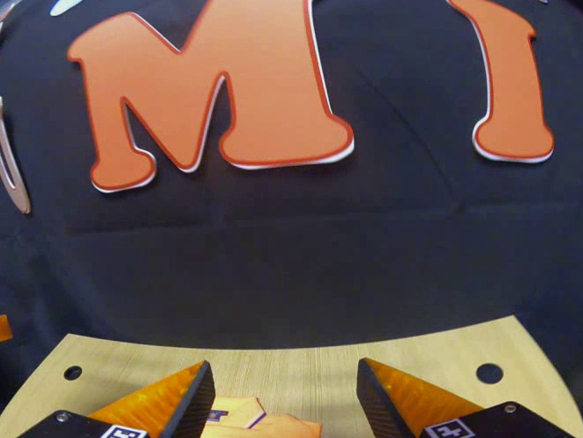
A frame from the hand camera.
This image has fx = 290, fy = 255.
| nearest pick (point (121, 229), point (508, 175)) | point (508, 175) |
| larger camera distance point (231, 45) or point (407, 195) | point (407, 195) |
| point (313, 175) depth (from camera) | 314 millimetres |
| direct distance point (231, 45)–point (508, 175) | 376 millimetres |
| measured depth of point (118, 77) | 258 millimetres |
| 3D dist point (121, 229) to point (313, 175) | 286 millimetres |
| straight-line distance point (118, 77) to point (407, 195) | 388 millimetres |
